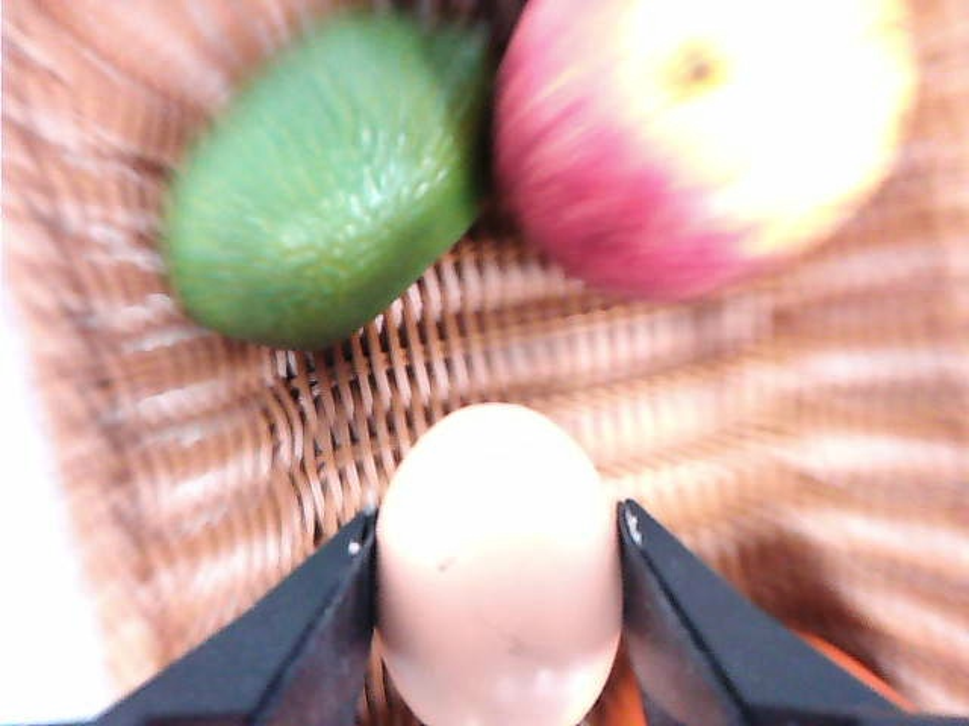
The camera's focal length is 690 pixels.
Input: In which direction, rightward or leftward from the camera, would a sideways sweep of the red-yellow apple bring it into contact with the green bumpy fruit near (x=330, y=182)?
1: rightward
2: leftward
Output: 2
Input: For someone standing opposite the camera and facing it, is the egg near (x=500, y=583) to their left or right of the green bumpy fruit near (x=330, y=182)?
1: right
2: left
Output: 2
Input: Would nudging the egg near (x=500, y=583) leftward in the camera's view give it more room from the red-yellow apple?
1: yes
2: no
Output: 1
